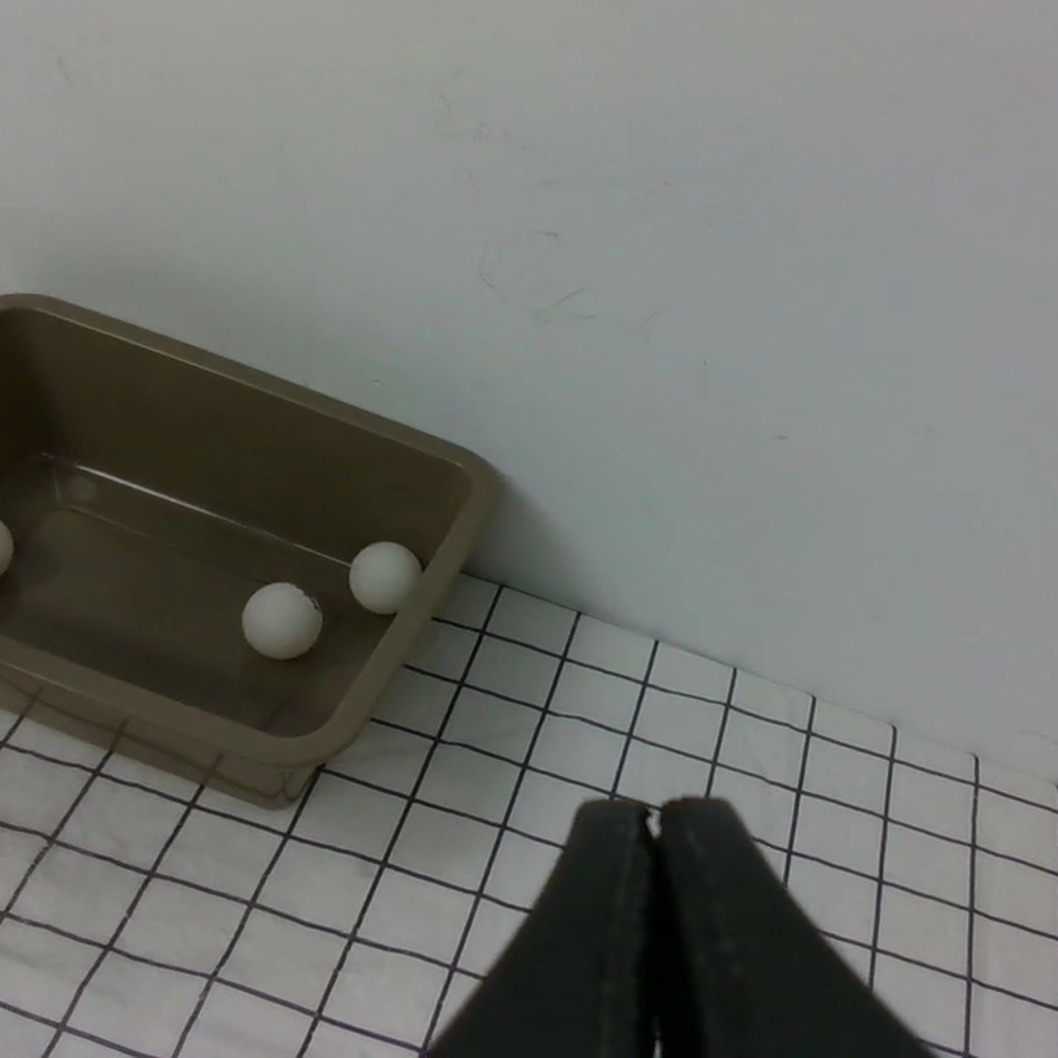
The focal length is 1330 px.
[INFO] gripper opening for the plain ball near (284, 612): 0.040 m.
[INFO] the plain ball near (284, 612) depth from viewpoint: 0.691 m.
